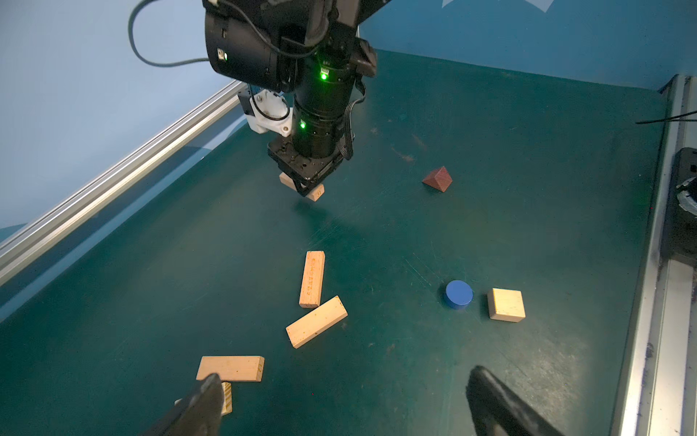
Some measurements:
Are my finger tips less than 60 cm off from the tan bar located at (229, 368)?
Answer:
yep
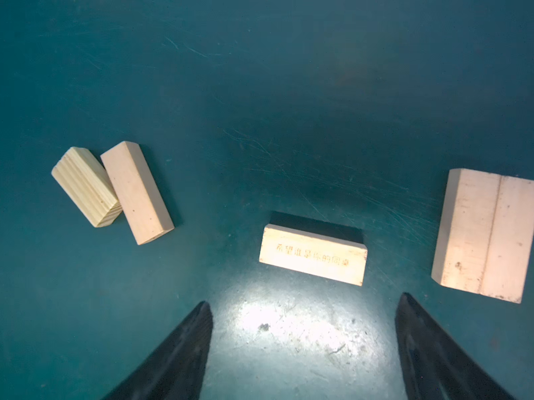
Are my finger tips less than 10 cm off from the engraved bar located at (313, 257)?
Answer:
yep
